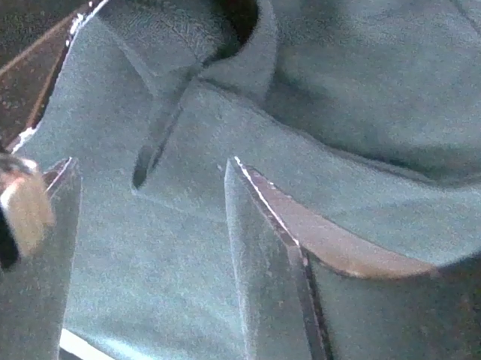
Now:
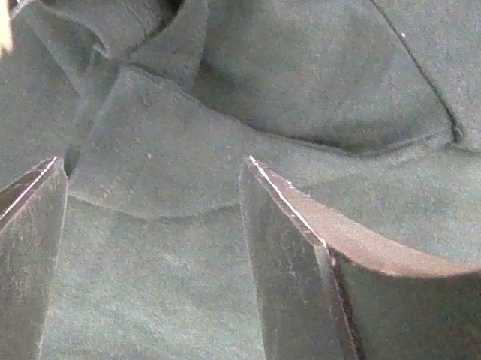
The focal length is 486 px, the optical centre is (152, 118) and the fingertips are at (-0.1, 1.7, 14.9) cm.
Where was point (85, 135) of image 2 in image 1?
[155, 144]
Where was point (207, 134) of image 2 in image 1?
[278, 150]
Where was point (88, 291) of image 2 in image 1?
[159, 277]
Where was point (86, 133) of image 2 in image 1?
[156, 142]
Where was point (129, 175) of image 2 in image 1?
[198, 185]
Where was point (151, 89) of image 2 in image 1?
[222, 104]
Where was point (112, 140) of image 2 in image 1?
[182, 151]
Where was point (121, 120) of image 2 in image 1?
[191, 132]
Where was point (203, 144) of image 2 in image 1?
[274, 159]
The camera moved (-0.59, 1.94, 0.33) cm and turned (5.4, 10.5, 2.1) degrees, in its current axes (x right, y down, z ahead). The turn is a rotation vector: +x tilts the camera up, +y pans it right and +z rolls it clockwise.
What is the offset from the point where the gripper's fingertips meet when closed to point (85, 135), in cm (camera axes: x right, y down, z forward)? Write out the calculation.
In image 1: (155, 144)
Lens distortion: small
Corrected for the turn = (155, 144) rotated by (-5.4, -10.5, -2.1) degrees = (66, 193)
Disparity in y = 193 - 135 = 58 px
Pixels from centre = 193 - 118 = 75 px
Depth = (focal length * move down - pixels from centre * move ahead) / disparity = (486 * 1.94 - 75 * 0.33) / 58 = (942.84 - 24.75) / 58 = 918.09 / 58 = 15.8 cm
Right of the camera = (x - centre x) * depth / focal length = (85 - 152) * 15.8 / 486 = -2.2 cm
Down from the camera = (y - centre y) * depth / focal length = (135 - 118) * 15.8 / 486 = 0.6 cm
From the fingertips = (right, down, depth) - fingertips = (-2.2, 0.6, 15.8) - (-0.1, 1.7, 14.9) = (-2.1, -1.1, 0.9) cm
Between the fingers? maybe
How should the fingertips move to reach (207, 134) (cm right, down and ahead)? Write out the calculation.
In image 1: (278, 150)
Lens distortion: small
Corrected for the turn = (278, 150) rotated by (-5.4, -10.5, -2.1) degrees = (189, 192)
Disparity in y = 192 - 134 = 58 px
Pixels from centre = 192 - 118 = 74 px
Depth = (focal length * move down - pixels from centre * move ahead) / disparity = (486 * 1.94 - 74 * 0.33) / 58 = (942.84 - 24.42) / 58 = 918.42 / 58 = 15.8 cm
Right of the camera = (x - centre x) * depth / focal length = (207 - 152) * 15.8 / 486 = 1.8 cm
Down from the camera = (y - centre y) * depth / focal length = (134 - 118) * 15.8 / 486 = 0.5 cm
From the fingertips = (right, down, depth) - fingertips = (1.8, 0.5, 15.8) - (-0.1, 1.7, 14.9) = (1.9, -1.2, 0.9) cm
Between the fingers? maybe
